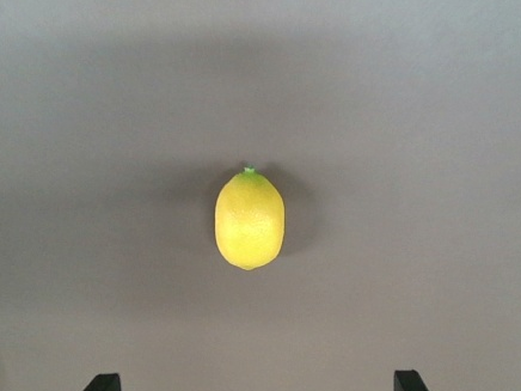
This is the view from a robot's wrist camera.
Prompt: I'm curious how wide the lemon is.
Response: 5.7 cm

Prompt: How long do you think the lemon is?
Response: 8.9 cm

Prompt: If I'm looking through this camera, how far away is the lemon?
Response: 37.6 cm

